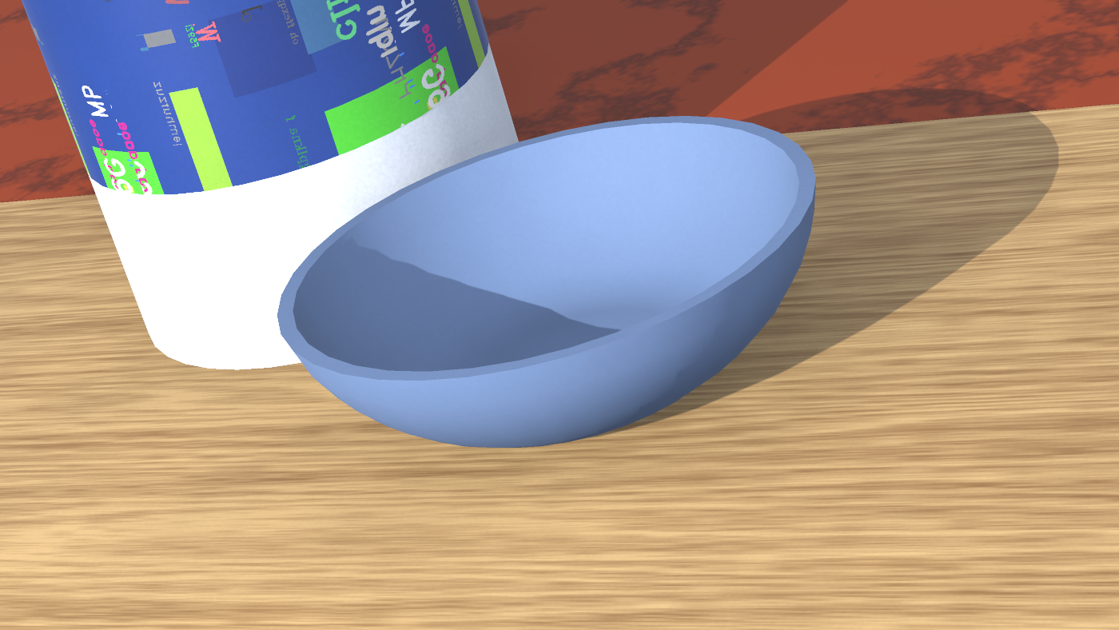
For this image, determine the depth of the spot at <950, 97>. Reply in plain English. Its depth is about 21.8 in.
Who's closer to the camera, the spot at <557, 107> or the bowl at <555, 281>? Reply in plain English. The bowl at <555, 281> is in front.
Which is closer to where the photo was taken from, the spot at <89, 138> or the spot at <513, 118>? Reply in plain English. That's the spot at <89, 138>.
